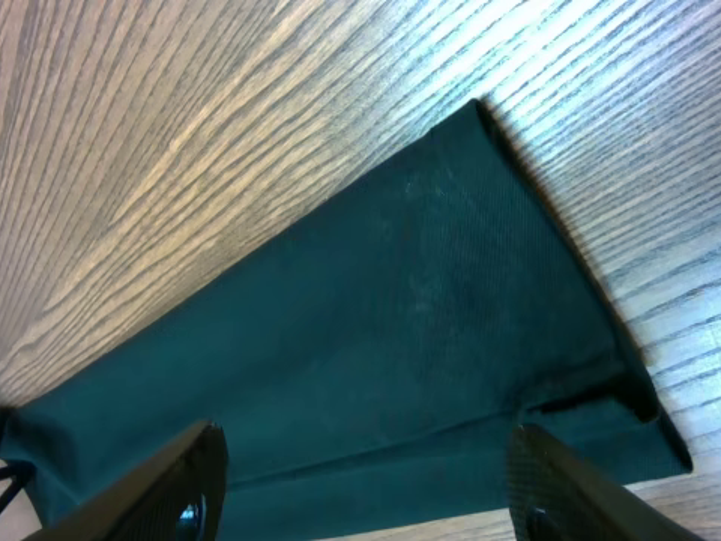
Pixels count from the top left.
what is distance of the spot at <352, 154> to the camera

21.5 cm or so.

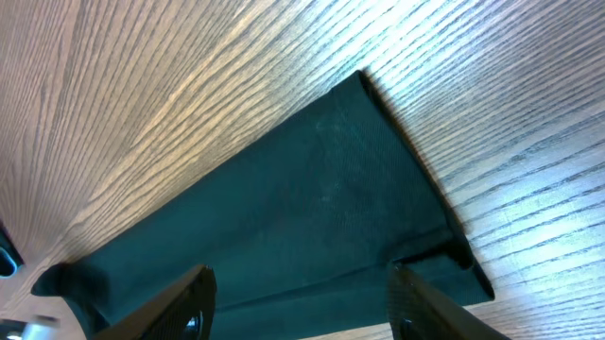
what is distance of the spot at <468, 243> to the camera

19.1 cm or so.

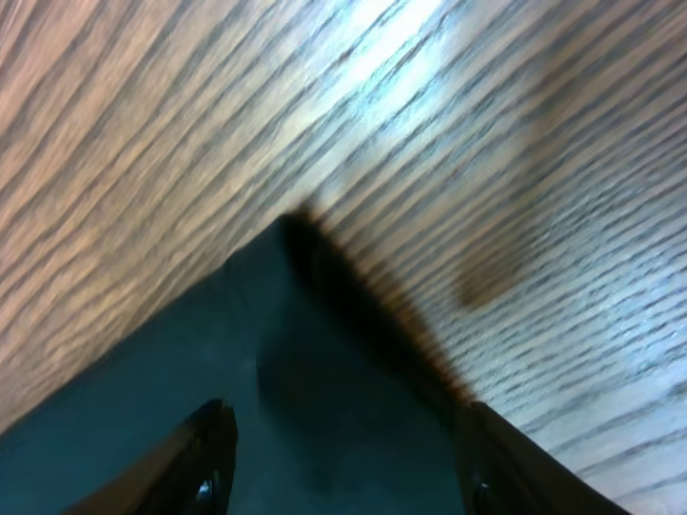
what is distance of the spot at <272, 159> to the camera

11.3 cm or so.

